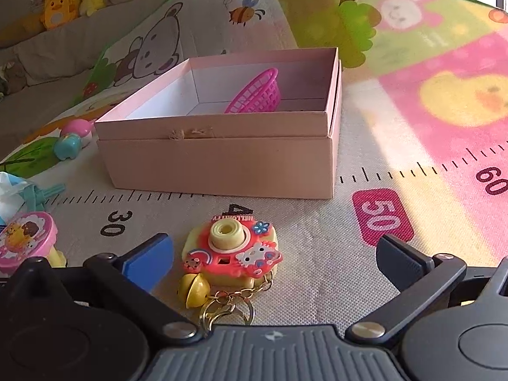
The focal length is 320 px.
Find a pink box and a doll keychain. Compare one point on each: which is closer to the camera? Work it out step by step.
Pink box: pixel (170, 136), depth ~ 23.0 cm
Doll keychain: pixel (232, 250), depth ~ 17.3 cm
Depths: 17.3 < 23.0
Closer: doll keychain
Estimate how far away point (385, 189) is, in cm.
23.2
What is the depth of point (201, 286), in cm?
15.8
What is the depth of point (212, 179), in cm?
24.1
